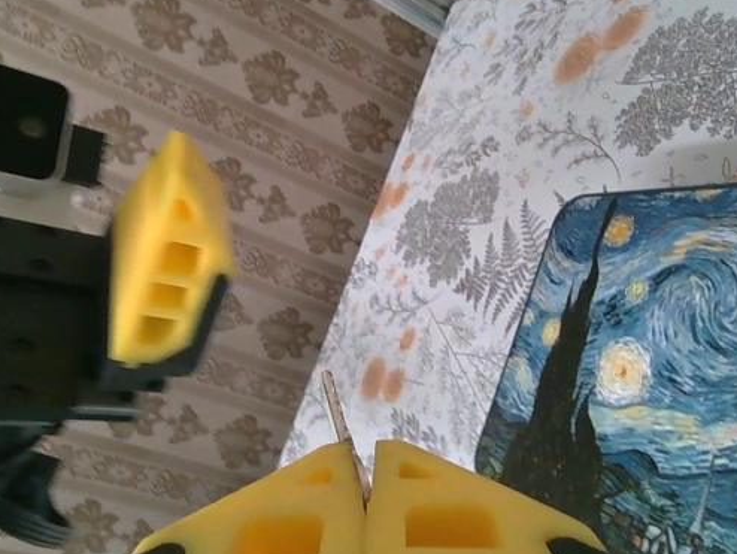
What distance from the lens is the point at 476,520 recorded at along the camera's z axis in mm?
72

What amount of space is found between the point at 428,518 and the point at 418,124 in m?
0.604

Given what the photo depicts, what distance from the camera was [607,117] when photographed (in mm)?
366

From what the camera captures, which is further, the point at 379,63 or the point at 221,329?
the point at 379,63

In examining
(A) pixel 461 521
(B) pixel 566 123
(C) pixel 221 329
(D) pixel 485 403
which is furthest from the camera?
(C) pixel 221 329

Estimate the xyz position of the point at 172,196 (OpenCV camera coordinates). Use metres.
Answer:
(-0.048, -0.020, 0.141)

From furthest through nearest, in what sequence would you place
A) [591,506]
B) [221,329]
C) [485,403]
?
1. [221,329]
2. [485,403]
3. [591,506]

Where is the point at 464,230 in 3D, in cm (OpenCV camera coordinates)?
(7.7, -3.8, 47.1)

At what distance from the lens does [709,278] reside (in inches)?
7.13

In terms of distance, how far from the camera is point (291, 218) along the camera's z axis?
721 millimetres

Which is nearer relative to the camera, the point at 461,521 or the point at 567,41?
the point at 461,521

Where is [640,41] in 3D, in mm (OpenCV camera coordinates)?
(173, -150, 364)

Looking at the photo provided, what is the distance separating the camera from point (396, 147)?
30.12 inches

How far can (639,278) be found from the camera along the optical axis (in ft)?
0.672

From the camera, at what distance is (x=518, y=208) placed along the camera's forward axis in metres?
0.417

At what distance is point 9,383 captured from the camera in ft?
0.524

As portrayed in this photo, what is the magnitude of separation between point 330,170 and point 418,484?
679 millimetres

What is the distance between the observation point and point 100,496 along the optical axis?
66.5 centimetres

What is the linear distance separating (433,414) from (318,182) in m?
0.395

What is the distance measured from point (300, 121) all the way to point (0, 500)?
57.4 centimetres

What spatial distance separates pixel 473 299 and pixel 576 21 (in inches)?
8.89

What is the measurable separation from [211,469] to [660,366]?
0.628 m
